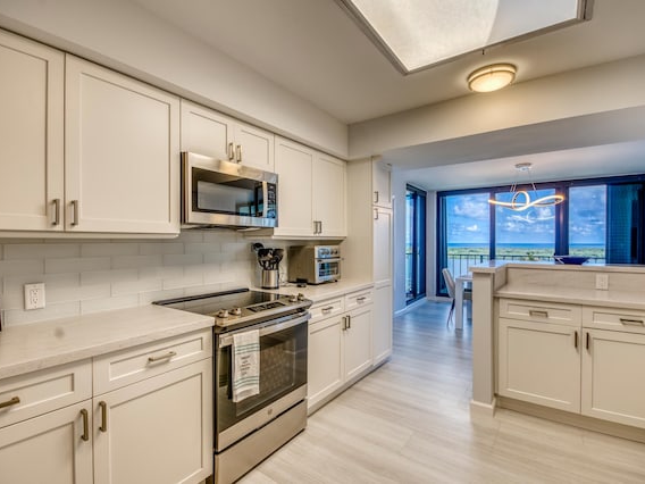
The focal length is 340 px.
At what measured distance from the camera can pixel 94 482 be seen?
1298 millimetres

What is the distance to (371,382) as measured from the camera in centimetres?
318

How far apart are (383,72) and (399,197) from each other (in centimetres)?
362

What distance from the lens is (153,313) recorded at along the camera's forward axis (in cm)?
183

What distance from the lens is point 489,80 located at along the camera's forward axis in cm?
230

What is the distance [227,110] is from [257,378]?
1.67 meters

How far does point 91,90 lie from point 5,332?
1.17 meters

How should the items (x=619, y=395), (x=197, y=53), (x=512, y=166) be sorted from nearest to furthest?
1. (x=197, y=53)
2. (x=619, y=395)
3. (x=512, y=166)

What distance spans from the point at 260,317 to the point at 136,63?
1.47 m

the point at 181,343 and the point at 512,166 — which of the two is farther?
the point at 512,166

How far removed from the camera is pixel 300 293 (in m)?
2.52

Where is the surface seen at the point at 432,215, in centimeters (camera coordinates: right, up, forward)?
(237, 58, 740)

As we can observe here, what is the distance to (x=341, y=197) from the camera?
346 centimetres

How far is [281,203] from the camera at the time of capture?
268cm

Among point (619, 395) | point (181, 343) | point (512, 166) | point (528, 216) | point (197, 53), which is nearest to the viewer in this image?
point (181, 343)

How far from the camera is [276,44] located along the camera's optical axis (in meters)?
2.03

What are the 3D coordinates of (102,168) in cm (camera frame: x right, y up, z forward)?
(-106, 35, 158)

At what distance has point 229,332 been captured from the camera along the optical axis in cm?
177

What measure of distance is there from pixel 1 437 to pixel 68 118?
126 cm

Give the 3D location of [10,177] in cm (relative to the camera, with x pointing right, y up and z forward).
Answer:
(-127, 26, 131)

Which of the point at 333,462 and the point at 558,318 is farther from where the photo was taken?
the point at 558,318

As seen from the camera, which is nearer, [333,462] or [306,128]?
[333,462]

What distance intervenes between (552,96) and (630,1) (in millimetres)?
735
